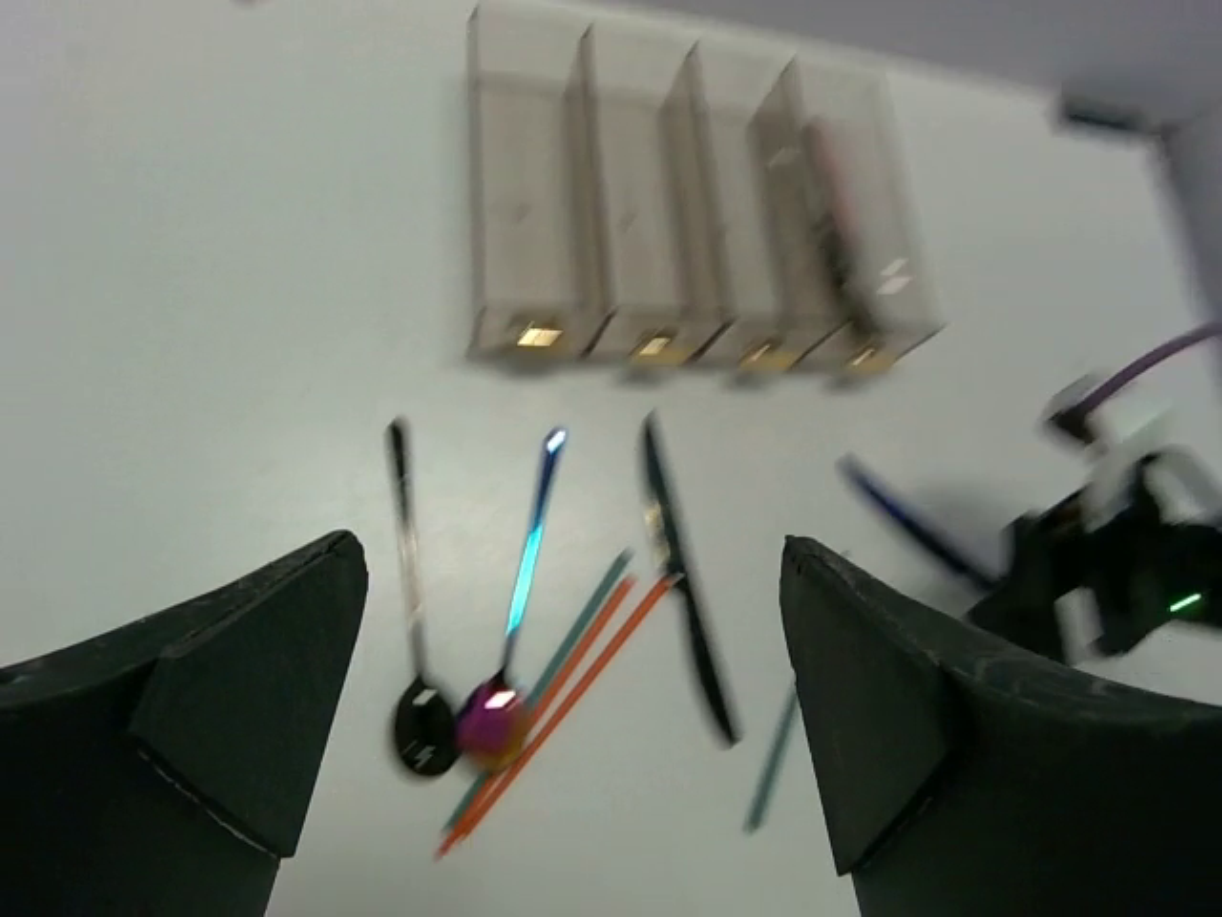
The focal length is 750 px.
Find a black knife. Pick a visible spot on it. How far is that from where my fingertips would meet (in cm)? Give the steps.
Where the fingertips would meet: pixel (569, 550), depth ≈ 14.9 cm
Black knife: pixel (659, 507), depth ≈ 49.8 cm
Ahead = object depth − fingertip depth = 49.8 − 14.9 = 34.9 cm
Right of the fingertips ≈ 4.7 cm
Down from the fingertips ≈ 1.1 cm
Straight-line distance = √(ahead² + right² + down²) = √(34.9² + 4.7² + 1.1²) = 35.2 cm
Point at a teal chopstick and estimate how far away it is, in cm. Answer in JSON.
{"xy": [617, 568], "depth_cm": 47.8}
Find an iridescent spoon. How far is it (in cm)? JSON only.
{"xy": [493, 717], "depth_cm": 41.5}
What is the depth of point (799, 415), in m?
0.55
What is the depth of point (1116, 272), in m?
0.68
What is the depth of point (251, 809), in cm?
10.2
